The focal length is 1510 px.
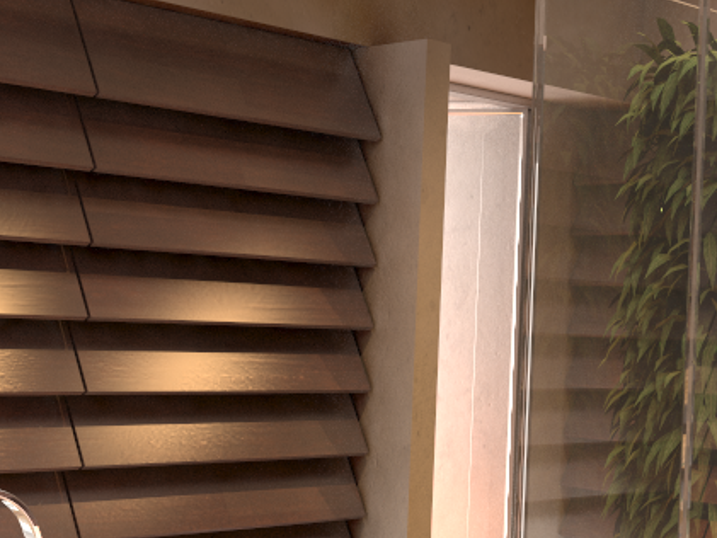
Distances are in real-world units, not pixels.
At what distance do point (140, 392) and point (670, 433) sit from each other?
77.1 inches

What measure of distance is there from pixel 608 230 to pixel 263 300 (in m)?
1.96

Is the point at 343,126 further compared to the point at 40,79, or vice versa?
the point at 343,126

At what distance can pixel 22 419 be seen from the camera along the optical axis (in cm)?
385

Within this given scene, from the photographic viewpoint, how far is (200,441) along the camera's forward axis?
4162 millimetres

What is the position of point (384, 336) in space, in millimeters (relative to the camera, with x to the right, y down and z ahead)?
(78, 202, 4530)

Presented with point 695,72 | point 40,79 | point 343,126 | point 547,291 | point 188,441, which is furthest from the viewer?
point 343,126

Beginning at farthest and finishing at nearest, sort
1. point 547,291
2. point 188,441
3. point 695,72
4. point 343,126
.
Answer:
point 343,126 > point 188,441 > point 547,291 > point 695,72

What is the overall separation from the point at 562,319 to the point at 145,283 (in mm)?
1782

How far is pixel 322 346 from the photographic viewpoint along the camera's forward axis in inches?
178

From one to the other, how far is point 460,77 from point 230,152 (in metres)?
1.16

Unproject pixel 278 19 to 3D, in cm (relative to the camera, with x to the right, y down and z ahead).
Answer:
(-23, -72, 441)

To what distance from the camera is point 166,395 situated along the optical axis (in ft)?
13.7

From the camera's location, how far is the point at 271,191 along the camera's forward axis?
431 centimetres

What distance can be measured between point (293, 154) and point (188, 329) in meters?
0.61

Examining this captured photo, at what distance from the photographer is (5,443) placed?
12.4 ft

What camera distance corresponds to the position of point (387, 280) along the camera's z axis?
14.9 ft

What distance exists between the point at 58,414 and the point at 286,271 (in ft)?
2.76

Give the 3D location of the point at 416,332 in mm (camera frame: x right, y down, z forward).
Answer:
(171, 188, 4434)

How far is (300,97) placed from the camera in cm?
443

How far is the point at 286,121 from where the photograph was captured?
433cm

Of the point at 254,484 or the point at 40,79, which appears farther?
the point at 254,484

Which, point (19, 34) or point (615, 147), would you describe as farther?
point (19, 34)
